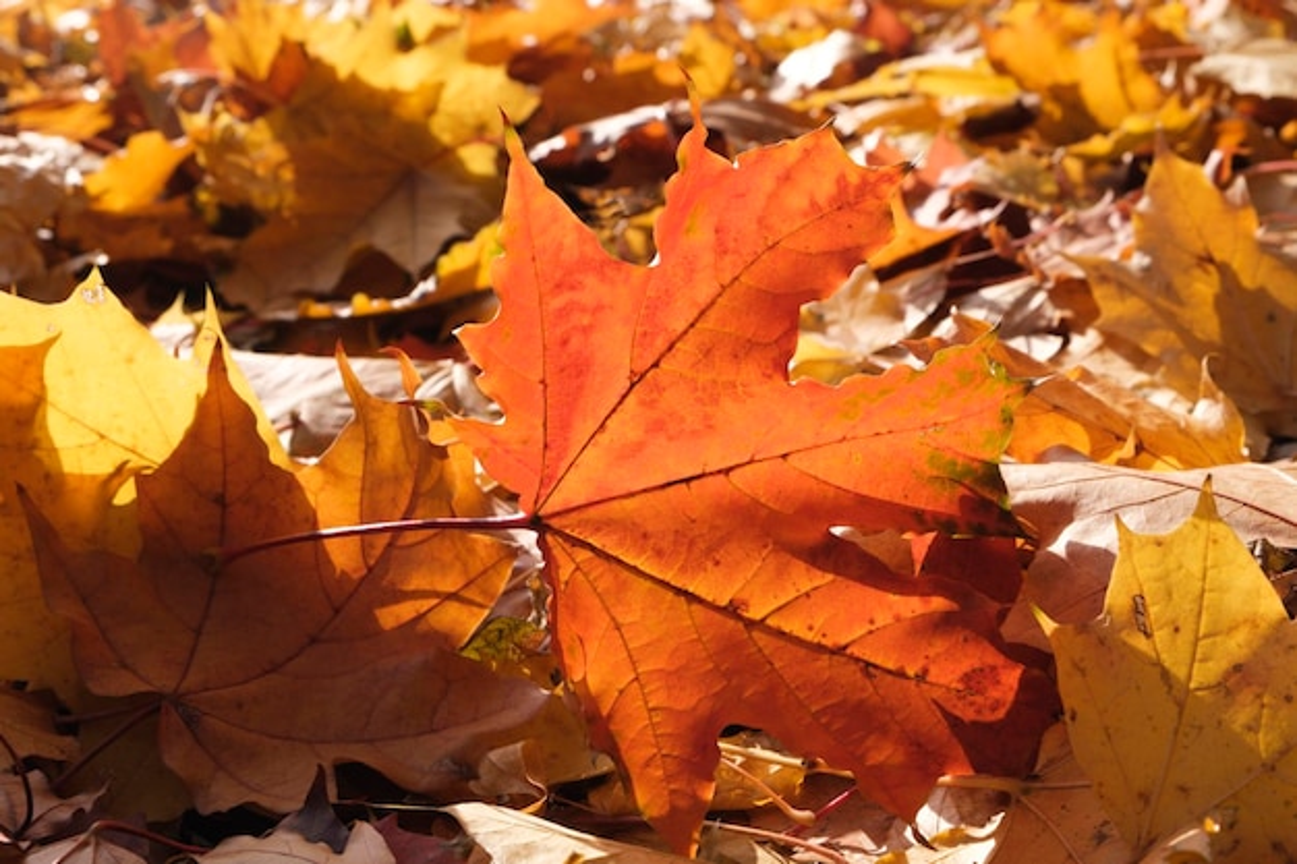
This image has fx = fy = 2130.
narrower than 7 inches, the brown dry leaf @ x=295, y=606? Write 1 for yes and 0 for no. 1
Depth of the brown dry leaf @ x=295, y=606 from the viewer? 41.0 centimeters
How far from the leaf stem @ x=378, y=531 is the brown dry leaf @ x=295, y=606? 2.3 centimeters
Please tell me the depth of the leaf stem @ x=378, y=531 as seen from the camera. 40.3 centimeters
